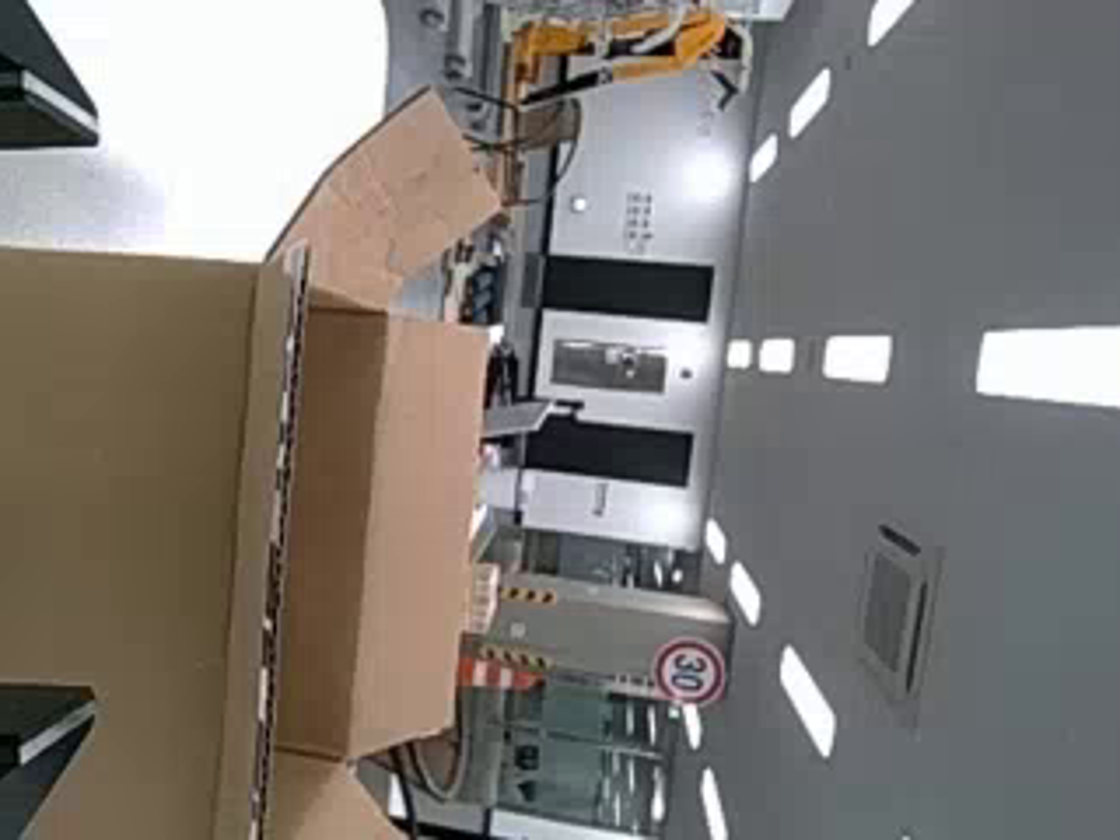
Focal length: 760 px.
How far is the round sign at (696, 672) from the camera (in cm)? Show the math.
True span ~ 44.1 cm
Edges: (656, 672), (726, 672)
Span in pixels = 726 - 656 = 70 px
Depth = focal length * true span / span in pixels = 760 * 44.1 / 70 = 478.8 cm
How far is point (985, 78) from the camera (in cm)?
377.9
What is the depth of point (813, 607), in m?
5.54
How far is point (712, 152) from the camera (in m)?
10.27
